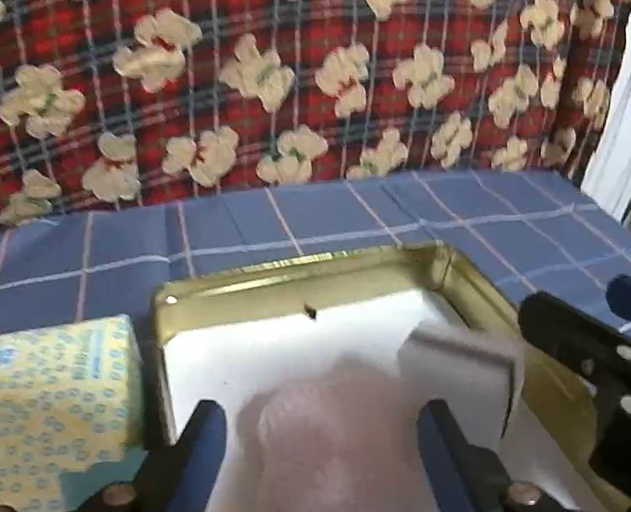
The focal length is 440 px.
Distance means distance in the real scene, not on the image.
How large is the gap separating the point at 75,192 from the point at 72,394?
277 millimetres

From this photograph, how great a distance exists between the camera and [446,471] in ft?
0.267

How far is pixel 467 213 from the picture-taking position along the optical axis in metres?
0.443

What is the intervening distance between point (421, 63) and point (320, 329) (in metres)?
0.326

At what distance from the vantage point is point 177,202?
1.364 ft

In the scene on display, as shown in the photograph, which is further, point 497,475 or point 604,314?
point 604,314

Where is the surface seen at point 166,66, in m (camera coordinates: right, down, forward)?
(-0.128, -0.168, 0.338)

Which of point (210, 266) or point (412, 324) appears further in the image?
point (210, 266)

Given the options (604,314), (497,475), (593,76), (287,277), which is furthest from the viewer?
(593,76)

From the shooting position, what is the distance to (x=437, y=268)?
294 millimetres

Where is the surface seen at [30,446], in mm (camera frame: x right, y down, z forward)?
(-116, 73, 134)

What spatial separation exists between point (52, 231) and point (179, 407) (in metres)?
0.247

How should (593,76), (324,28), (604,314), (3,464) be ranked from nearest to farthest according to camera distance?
(3,464) → (604,314) → (324,28) → (593,76)

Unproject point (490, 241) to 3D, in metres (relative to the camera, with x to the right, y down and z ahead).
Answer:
(0.172, -0.017, 0.403)

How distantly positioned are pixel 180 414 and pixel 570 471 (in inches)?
8.52

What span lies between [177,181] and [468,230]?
29.4 centimetres

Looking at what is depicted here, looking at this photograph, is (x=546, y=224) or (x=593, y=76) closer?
(x=546, y=224)

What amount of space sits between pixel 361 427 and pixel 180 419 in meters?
0.095

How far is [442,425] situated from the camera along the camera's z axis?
9.2 cm

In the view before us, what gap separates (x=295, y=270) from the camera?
261mm

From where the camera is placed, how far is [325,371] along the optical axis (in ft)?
0.799

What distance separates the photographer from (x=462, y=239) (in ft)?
1.309

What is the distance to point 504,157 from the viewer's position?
552 millimetres
